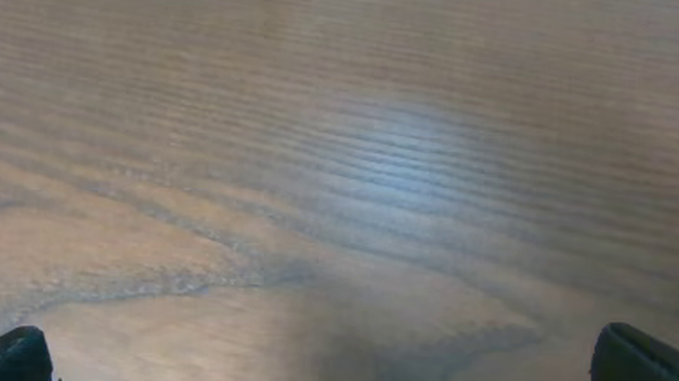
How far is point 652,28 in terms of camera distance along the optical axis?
25.4cm

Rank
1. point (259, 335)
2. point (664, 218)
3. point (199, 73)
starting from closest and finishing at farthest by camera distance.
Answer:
point (259, 335) < point (664, 218) < point (199, 73)

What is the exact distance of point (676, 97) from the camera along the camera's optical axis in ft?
0.78

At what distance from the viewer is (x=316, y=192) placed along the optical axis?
0.21 m

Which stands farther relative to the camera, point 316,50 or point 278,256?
point 316,50

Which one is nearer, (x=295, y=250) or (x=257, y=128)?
(x=295, y=250)

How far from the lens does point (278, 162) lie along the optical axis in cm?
21.8

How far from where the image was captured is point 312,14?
0.26 metres

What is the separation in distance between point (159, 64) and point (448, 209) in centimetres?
13.8

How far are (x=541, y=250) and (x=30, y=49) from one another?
0.758 feet

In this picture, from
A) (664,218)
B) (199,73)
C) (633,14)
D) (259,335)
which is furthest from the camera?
(633,14)

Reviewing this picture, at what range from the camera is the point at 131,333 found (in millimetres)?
186

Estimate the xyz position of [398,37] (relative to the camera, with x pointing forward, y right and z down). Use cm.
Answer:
(24.9, 2.6, -6.9)

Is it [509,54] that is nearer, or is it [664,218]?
[664,218]

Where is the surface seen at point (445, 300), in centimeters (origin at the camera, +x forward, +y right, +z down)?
(19.4, 3.6, 3.7)

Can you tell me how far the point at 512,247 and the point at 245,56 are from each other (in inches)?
5.35

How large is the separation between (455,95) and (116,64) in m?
0.15

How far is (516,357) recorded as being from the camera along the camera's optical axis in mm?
186

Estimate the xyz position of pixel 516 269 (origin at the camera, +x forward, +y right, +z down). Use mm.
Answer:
(200, 62, 27)

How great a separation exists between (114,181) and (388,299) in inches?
4.43

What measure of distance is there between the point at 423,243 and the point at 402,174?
0.03 meters

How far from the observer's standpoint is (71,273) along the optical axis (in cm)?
19.5

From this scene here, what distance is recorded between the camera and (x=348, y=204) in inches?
8.28
